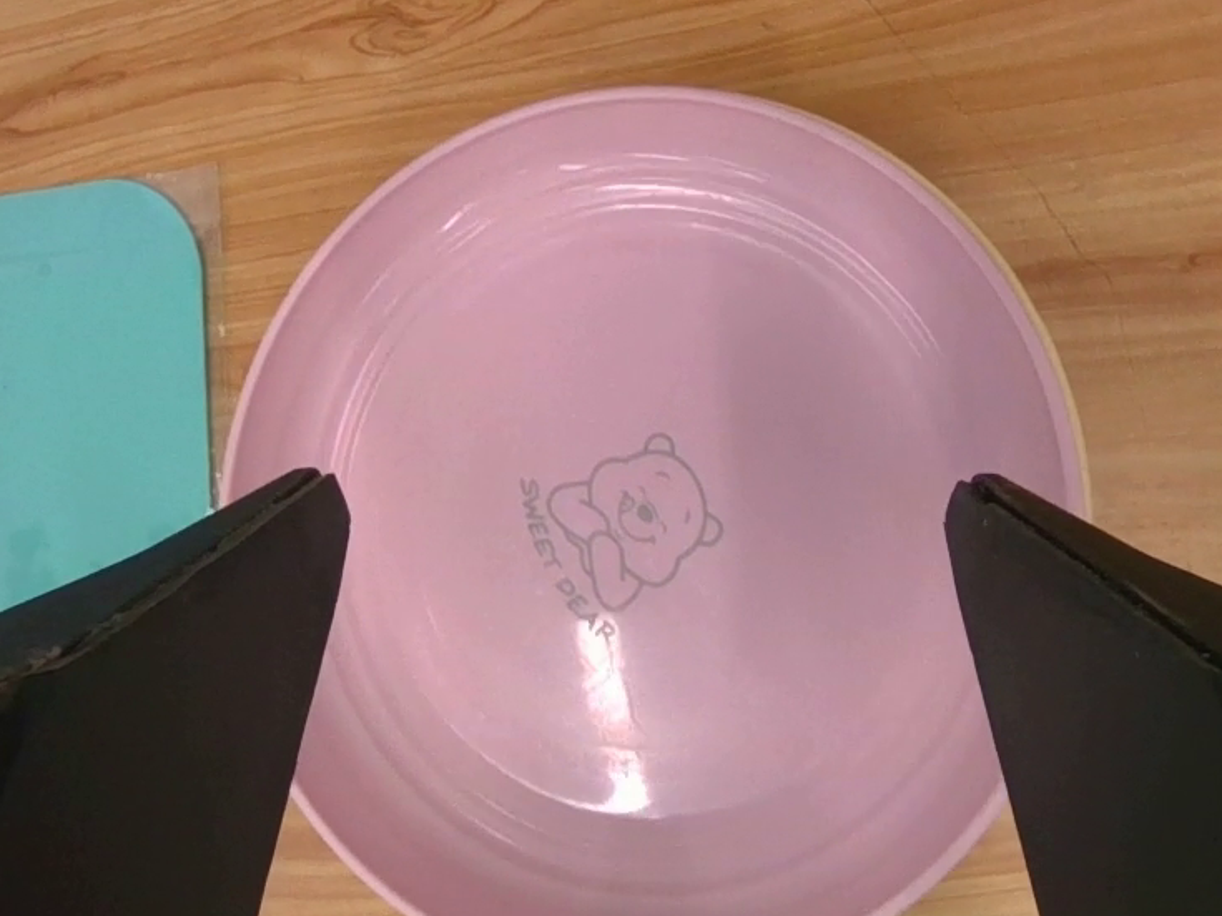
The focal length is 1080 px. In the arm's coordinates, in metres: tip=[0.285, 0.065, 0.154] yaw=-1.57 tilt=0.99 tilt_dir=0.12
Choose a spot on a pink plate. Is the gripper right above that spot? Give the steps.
Pink plate: pixel (654, 329)
Spot straight below the gripper: (738, 487)
Offset right in the picture ≈ -0.021 m
Offset up in the picture ≈ 0.042 m
Picture right, in the arm's axes = (cos(yaw), sin(yaw)) = (cos(-1.57), sin(-1.57)) = (0.001, -1.000)
Picture up, in the arm's axes = (-sin(yaw), cos(yaw)) = (1.000, 0.001)
Move = offset right × picture right + offset up × picture up = -0.021 × (0.001, -1.000) + 0.042 × (1.000, 0.001) = (0.042, 0.021) m
Target = tip + move = (0.285, 0.065) + (0.042, 0.021) = (0.327, 0.086) m
Length of the move = √(0.042² + 0.021²) = 0.047 m
Lined up (within 0.02 m)? 0.047 ≥ 0.02, so no
